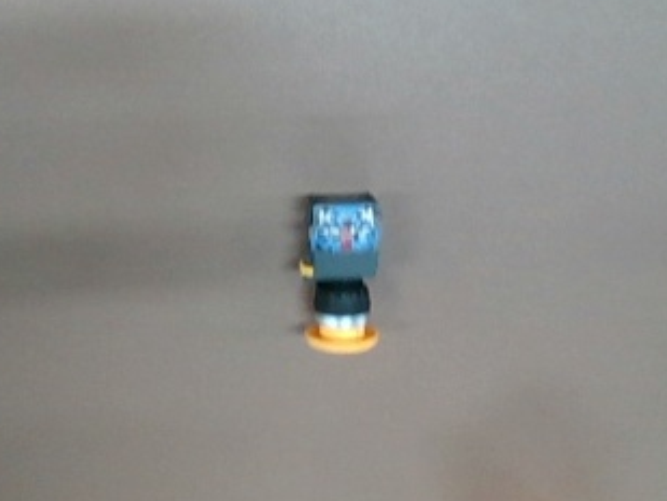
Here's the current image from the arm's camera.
Input: depth from camera for the spot at pixel (603, 217)
[1] 25 centimetres
[2] 84 centimetres
[3] 46 centimetres
Output: 3
Input: Tell me the distance between the camera and the spot at pixel (663, 171).
[1] 45 centimetres
[2] 23 centimetres
[3] 91 centimetres
[4] 11 centimetres
Output: 1
Input: distance from the spot at pixel (603, 217) to the spot at pixel (663, 171)?
[1] 7 centimetres
[2] 4 centimetres
[3] 11 centimetres
[4] 2 centimetres
Output: 2
Input: From the camera, how far is the spot at pixel (419, 33)?
[1] 77 centimetres
[2] 23 centimetres
[3] 141 centimetres
[4] 42 centimetres
Output: 4
Input: What's the camera's distance to the spot at pixel (465, 312)?
[1] 76 centimetres
[2] 28 centimetres
[3] 46 centimetres
Output: 3
